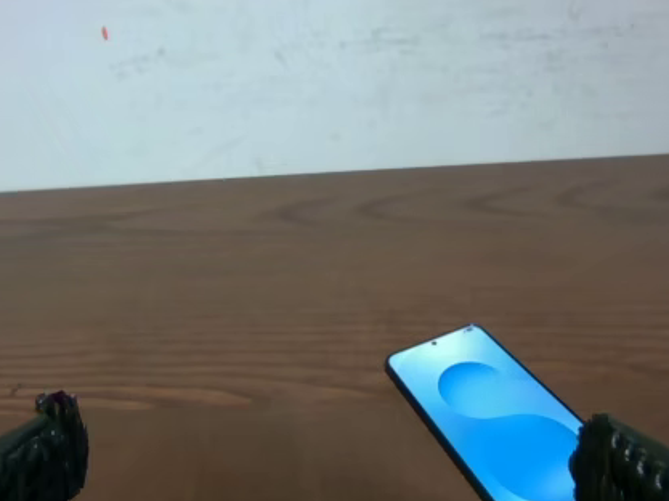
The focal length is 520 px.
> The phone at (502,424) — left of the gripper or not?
No
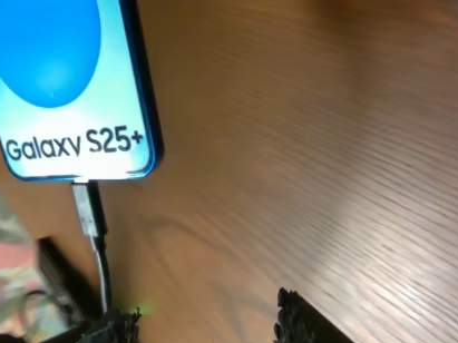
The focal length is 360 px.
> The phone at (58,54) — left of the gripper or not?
Yes
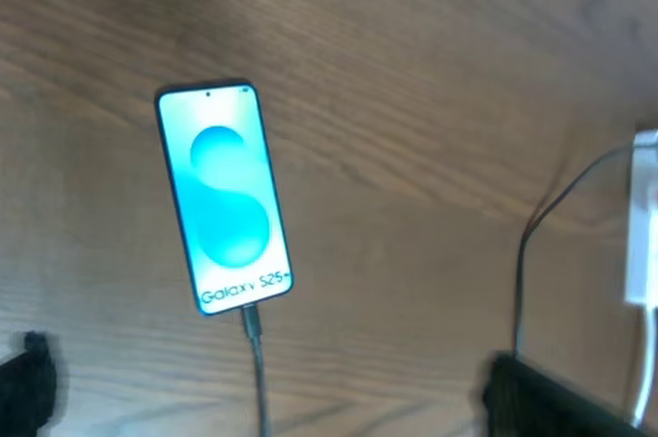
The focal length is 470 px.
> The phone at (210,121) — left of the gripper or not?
Yes
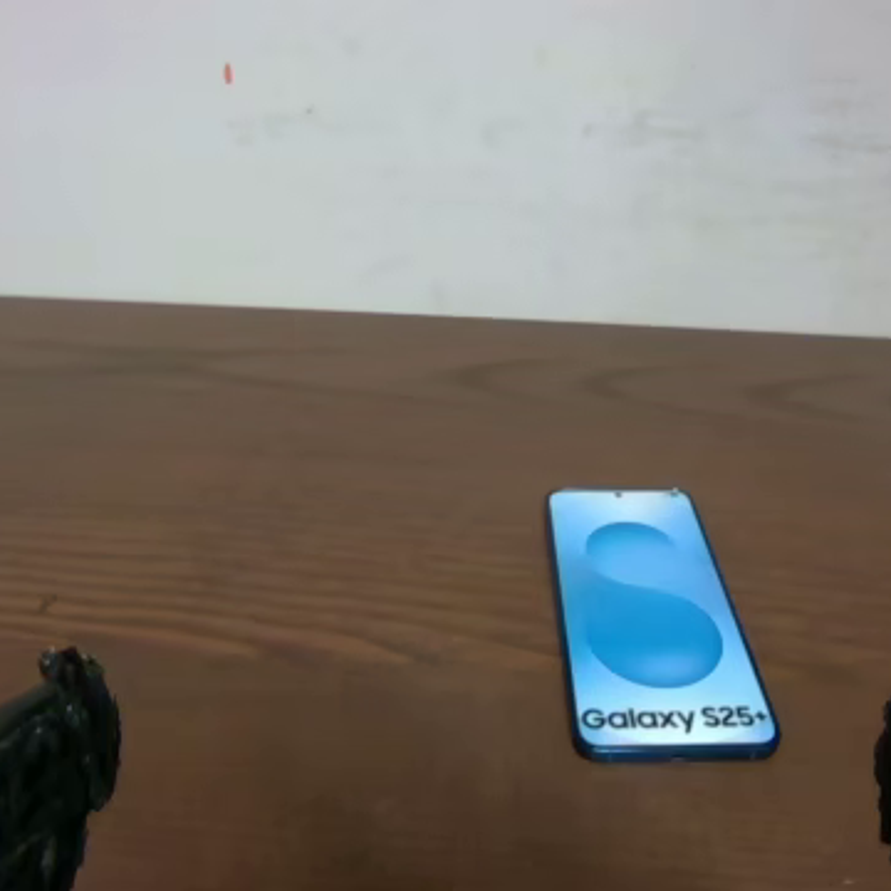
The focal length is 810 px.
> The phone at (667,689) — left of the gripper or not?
No
